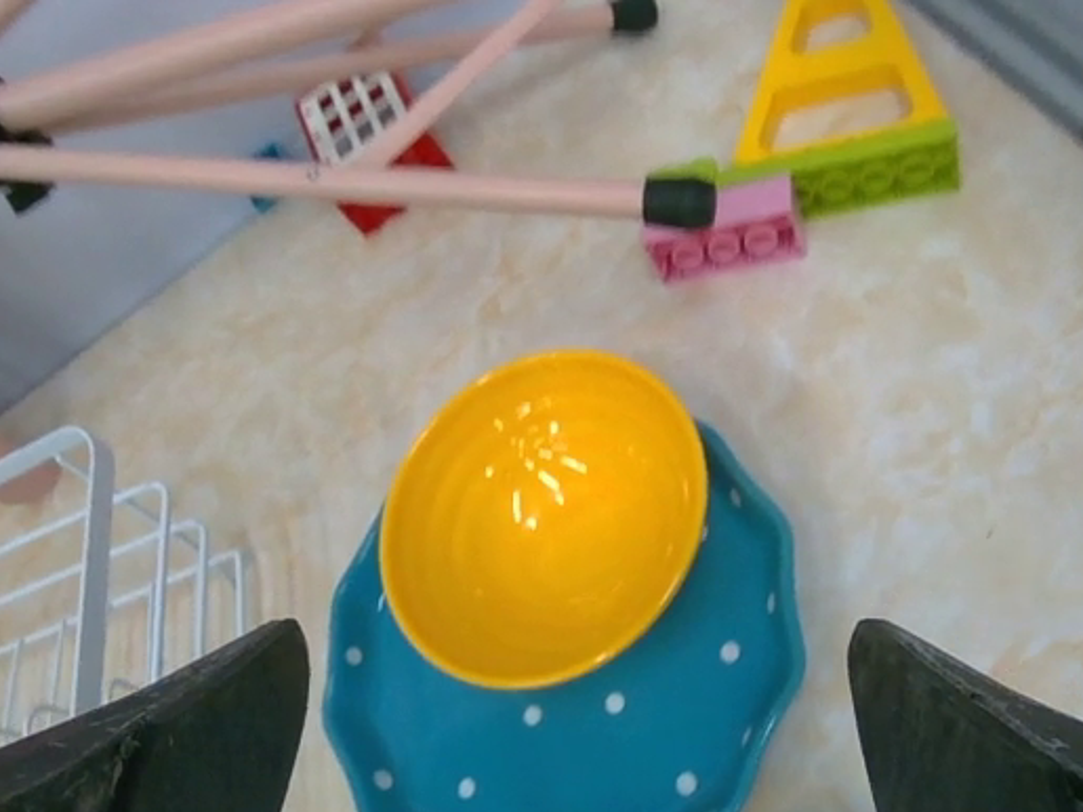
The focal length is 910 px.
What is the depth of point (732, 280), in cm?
39.9
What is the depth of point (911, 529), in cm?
32.8
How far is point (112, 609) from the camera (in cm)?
46.9
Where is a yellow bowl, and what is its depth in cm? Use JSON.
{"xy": [547, 489], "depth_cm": 36.4}
